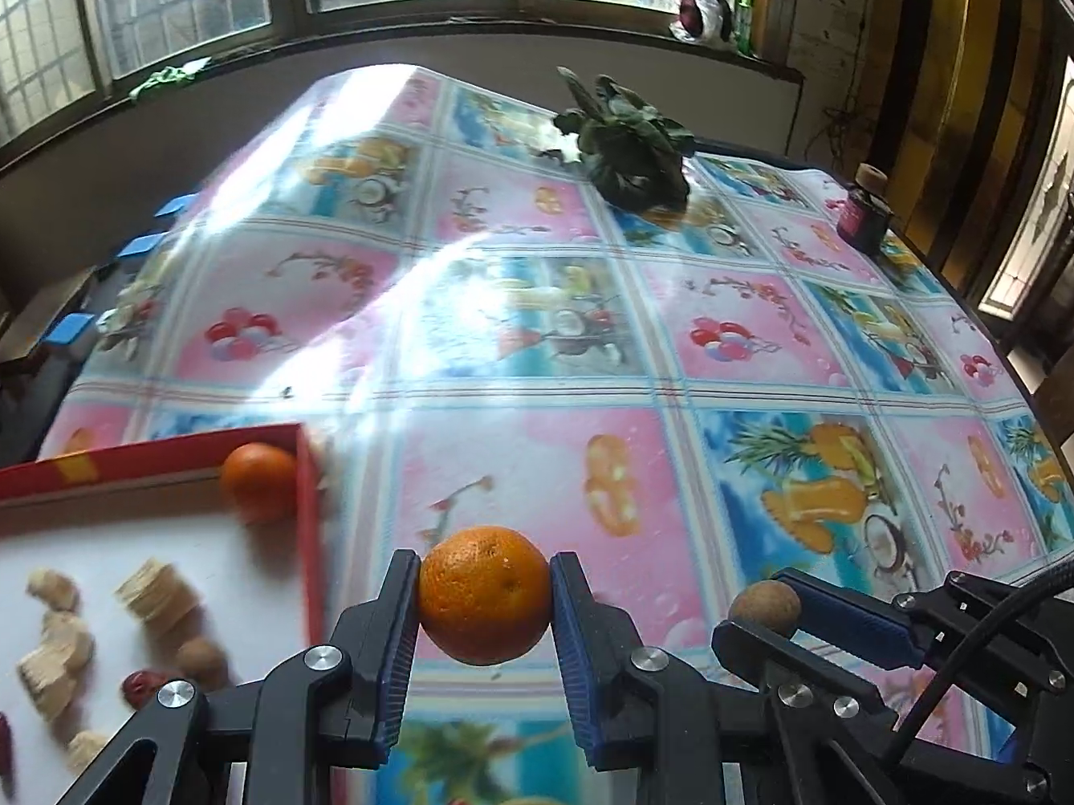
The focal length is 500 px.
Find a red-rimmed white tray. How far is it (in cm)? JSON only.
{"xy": [89, 514], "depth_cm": 19.8}
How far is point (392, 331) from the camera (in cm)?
28.6
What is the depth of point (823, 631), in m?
0.119
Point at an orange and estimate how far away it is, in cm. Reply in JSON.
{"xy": [486, 579], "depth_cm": 10.5}
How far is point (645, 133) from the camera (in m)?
0.361
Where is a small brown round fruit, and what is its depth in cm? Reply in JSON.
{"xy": [771, 605], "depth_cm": 12.2}
